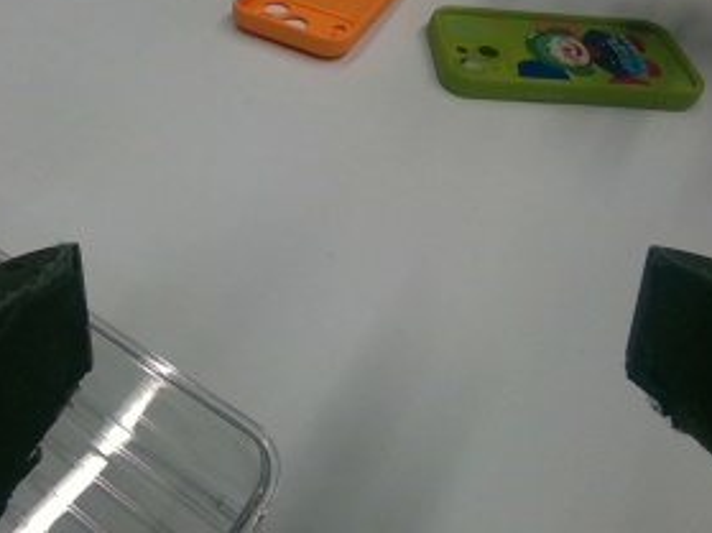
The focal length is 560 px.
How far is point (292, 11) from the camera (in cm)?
34.3
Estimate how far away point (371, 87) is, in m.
0.302
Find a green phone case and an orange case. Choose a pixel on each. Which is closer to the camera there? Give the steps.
Green phone case: at (521, 54), depth ≈ 31.7 cm
Orange case: at (310, 6), depth ≈ 34.9 cm
Compare the depths: 31.7 < 34.9
Answer: green phone case
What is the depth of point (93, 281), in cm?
21.4
